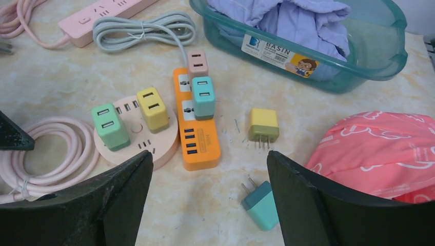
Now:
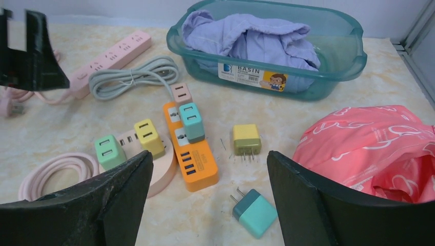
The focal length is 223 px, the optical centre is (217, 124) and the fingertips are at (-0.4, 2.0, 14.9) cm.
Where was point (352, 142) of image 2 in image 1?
[386, 155]
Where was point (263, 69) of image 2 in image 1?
[294, 51]
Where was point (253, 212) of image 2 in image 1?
[265, 206]
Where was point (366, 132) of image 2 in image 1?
[403, 148]
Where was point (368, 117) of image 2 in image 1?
[402, 127]
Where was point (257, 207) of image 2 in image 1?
[270, 201]
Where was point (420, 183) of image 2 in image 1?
out of view
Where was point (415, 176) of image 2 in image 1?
out of view
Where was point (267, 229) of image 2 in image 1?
[276, 224]
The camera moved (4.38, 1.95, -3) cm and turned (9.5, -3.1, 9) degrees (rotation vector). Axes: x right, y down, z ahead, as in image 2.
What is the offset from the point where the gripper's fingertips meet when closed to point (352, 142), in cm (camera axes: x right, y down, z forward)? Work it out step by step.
Match in image 1: (386, 155)
Lens distortion: small
Corrected for the turn = (386, 155) rotated by (-9.5, 3.1, -9) degrees = (417, 166)
Shift in x = 417 − 352 = 65 px
Pixels from centre = 417 − 217 = 200 px
Depth = (focal length × move right − pixels from centre × move ahead) ÷ shift = (223 × 4.38 − 200 × (-3)) ÷ 65 = (976.74 − (-600)) ÷ 65 = 1576.74 ÷ 65 = 24.3 cm
Right of the camera ≈ 14.9 cm
Down from the camera ≈ 2.0 cm
From the fingertips = (right, down, depth) − fingertips = (14.9, 2.0, 24.3) − (-0.4, 2.0, 14.9) = (15.3, 0.0, 9.4) cm
Is that point where the fingertips would close? no
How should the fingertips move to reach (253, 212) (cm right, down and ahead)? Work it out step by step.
Match in image 1: (265, 206)
Lens distortion: small
Corrected for the turn = (265, 206) rotated by (-9.5, 3.1, -9) degrees = (299, 242)
Shift in x = 299 − 253 = 46 px
Pixels from centre = 299 − 217 = 82 px
Depth = (focal length × move right − pixels from centre × move ahead) ÷ shift = (223 × 4.38 − 82 × (-3)) ÷ 46 = (976.74 − (-246)) ÷ 46 = 1222.74 ÷ 46 = 26.6 cm
Right of the camera = (x − centre x) × depth ÷ focal length = (253 − 217) × 26.6 ÷ 223 = 4.3 cm
Down from the camera = (y − centre y) × depth ÷ focal length = (212 − 124) × 26.6 ÷ 223 = 10.5 cm
From the fingertips = (right, down, depth) − fingertips = (4.3, 10.5, 26.6) − (-0.4, 2.0, 14.9) = (4.7, 8.5, 11.7) cm
Is that point where the fingertips would close? no
